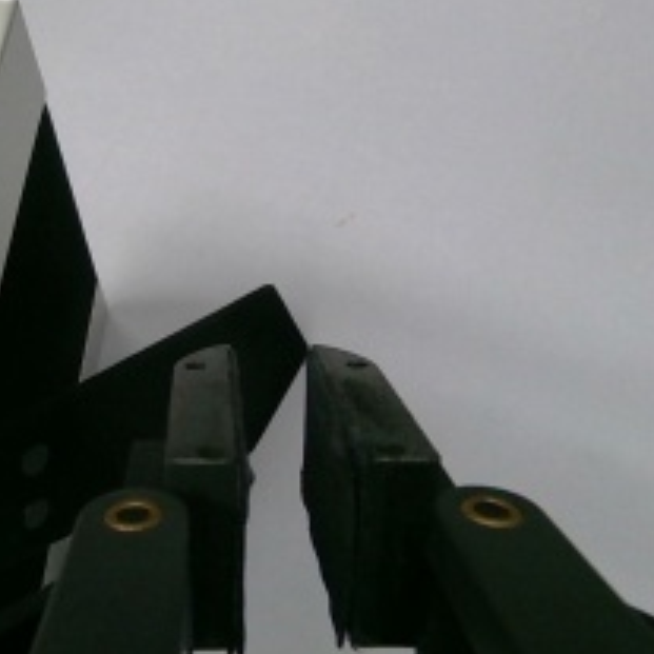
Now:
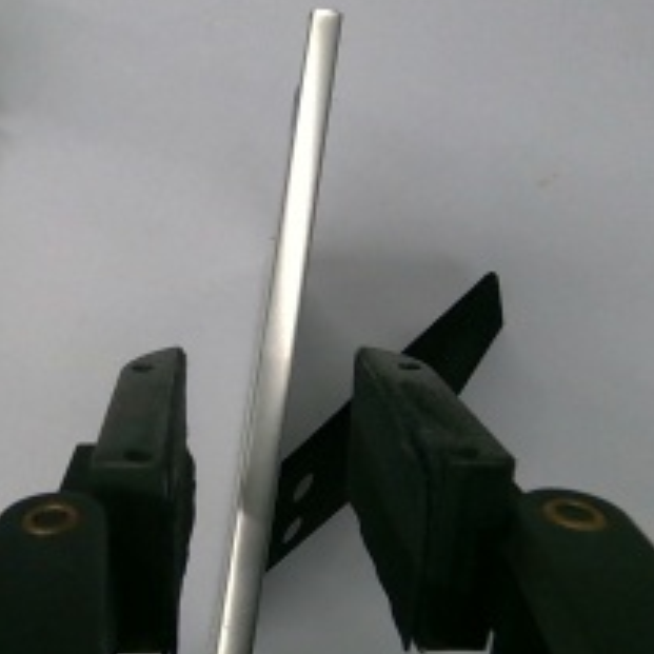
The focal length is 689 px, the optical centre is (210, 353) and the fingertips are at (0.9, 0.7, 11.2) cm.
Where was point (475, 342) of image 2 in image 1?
[279, 362]
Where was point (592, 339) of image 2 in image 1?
[391, 356]
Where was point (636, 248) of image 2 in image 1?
[426, 271]
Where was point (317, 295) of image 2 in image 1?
[132, 332]
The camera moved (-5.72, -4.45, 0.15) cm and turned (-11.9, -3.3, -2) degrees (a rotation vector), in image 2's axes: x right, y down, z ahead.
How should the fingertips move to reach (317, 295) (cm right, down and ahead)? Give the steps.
Same point in image 1: (132, 332)
Lens distortion: small
With the camera's turn undone = (132, 332) rotated by (11.9, 3.3, 2) degrees = (174, 184)
Disparity in x = 174 − 317 = -143 px
Pixels from centre = 174 − 210 = -36 px
Depth = (focal length × move right − pixels from centre × move ahead) / disparity = (689 × (-5.72) − (-36) × 0.15) / (-143) = (-3941.08 − (-5.4)) / (-143) = -3935.68 / (-143) = 27.5 cm
Right of the camera = (x − centre x) × depth / focal length = (317 − 210) × 27.5 / 689 = 4.3 cm
Down from the camera = (y − centre y) × depth / focal length = (295 − 353) × 27.5 / 689 = -2.3 cm
Offset = (right, down, depth) − fingertips = (4.3, -2.3, 27.5) − (0.9, 0.7, 11.2) = (3.4, -3.0, 16.3) cm
If I closed now, would that point be between the fingertips? no
